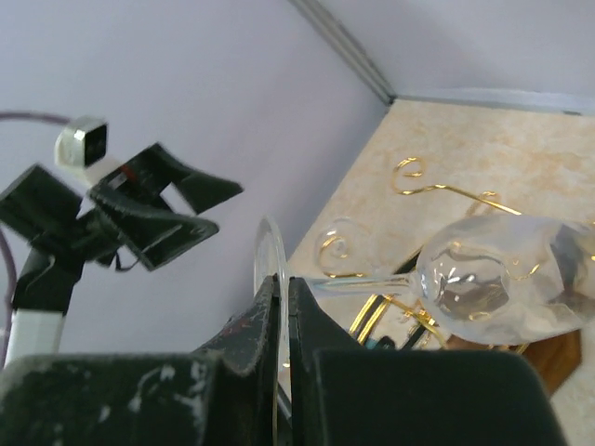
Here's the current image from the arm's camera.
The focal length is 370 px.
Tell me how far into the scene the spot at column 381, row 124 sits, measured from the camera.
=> The depth is 36.2 in.
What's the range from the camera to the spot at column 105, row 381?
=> Estimated at 1.2 in.
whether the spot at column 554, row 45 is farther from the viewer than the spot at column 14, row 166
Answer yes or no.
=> No.
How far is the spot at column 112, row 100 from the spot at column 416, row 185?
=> I'd say 24.6 in.
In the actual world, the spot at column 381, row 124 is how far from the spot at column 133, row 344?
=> It comes to 32.7 in.
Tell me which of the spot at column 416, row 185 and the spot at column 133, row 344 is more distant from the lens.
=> That's the spot at column 133, row 344.
